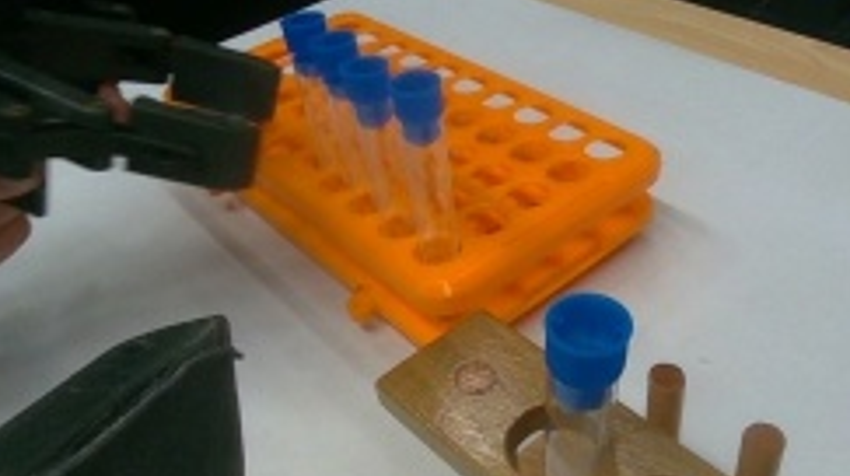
Query: Would you mind estimating how wide the blue cap at pixel [589, 323] is? Answer in inches.
Result: 0.5
Query: Whats the length of the blue cap at pixel [589, 323]
Answer in inches.
Result: 0.8
Query: Could you figure out which of the orange rack at pixel [554, 173] and the blue-capped test tube at pixel [365, 71] is farther away?
Result: orange rack
